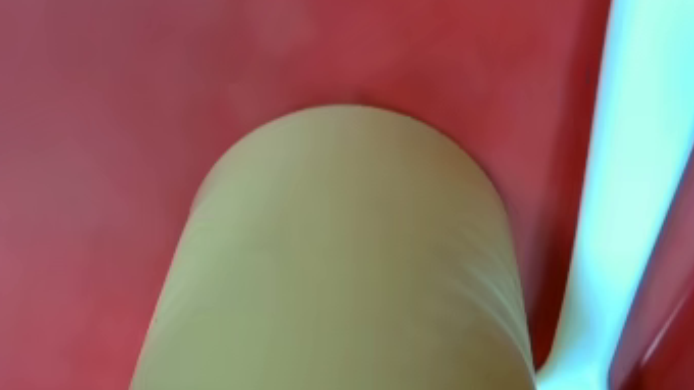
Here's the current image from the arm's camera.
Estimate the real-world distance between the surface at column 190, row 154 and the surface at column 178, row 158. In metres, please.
0.003 metres.
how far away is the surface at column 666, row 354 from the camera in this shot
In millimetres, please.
149 millimetres.
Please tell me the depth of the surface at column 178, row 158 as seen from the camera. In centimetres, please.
14.6 centimetres.
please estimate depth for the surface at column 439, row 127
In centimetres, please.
13.6 centimetres.
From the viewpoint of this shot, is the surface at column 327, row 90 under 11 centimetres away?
No.
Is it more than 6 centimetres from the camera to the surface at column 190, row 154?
Yes.
